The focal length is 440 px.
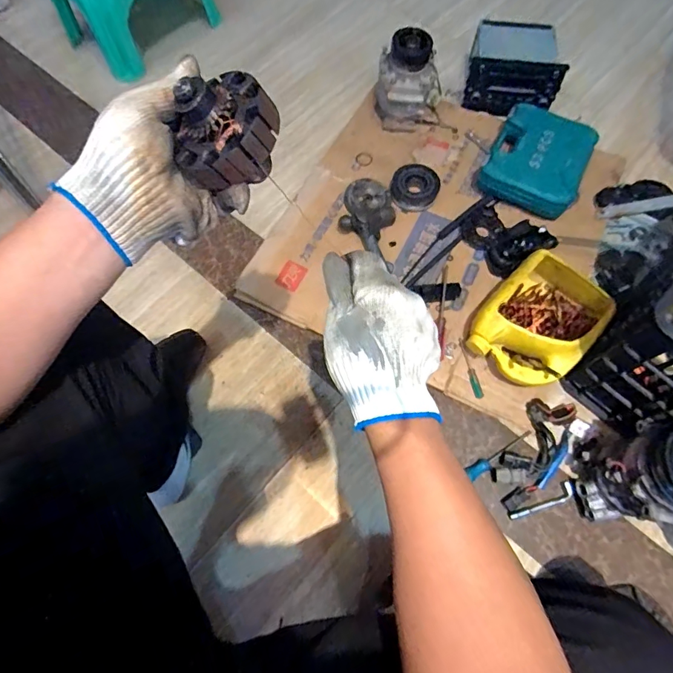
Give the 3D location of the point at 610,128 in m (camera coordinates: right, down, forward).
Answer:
(0.700, -0.531, 1.117)

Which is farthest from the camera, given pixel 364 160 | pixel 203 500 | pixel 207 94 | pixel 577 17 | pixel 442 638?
pixel 577 17

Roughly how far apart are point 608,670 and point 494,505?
1.575ft

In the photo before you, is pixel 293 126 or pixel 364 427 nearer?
pixel 364 427

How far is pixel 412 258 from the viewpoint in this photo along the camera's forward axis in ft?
3.069

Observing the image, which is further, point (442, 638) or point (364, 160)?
point (364, 160)

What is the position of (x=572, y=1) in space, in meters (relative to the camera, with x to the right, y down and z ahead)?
(0.718, -1.021, 1.336)

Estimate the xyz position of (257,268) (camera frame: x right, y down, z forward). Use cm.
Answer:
(-16.1, -13.8, 89.1)

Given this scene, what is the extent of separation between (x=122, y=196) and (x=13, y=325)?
11.0 centimetres

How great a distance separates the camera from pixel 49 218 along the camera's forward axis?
283 millimetres

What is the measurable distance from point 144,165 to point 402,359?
0.707 feet

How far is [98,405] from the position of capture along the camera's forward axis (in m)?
0.385

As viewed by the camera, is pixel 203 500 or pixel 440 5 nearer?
pixel 203 500

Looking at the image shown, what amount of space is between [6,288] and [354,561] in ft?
2.058

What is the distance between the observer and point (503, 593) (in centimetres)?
24.1

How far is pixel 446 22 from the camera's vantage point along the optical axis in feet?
4.245

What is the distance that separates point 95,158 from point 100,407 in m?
0.213

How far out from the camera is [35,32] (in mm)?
1187

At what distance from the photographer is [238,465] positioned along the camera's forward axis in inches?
30.61

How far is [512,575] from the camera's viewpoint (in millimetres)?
248

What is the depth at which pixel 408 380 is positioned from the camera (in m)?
0.312

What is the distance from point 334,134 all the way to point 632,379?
2.765ft

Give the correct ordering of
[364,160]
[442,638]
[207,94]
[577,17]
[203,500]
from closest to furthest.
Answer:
[442,638] → [207,94] → [203,500] → [364,160] → [577,17]
